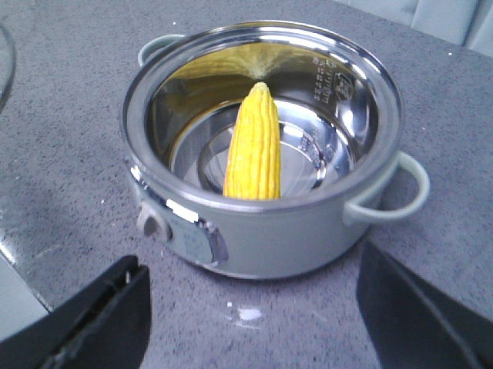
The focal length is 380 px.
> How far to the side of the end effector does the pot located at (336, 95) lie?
Should be 88 mm right.
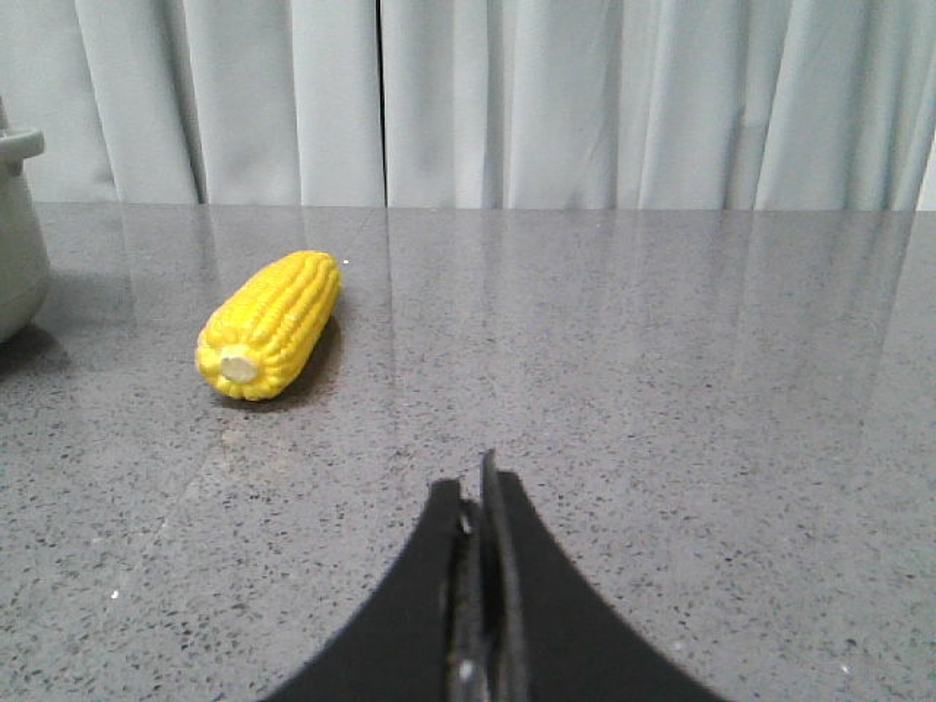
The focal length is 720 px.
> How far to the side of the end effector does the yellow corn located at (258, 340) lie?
Should be 101 mm left.
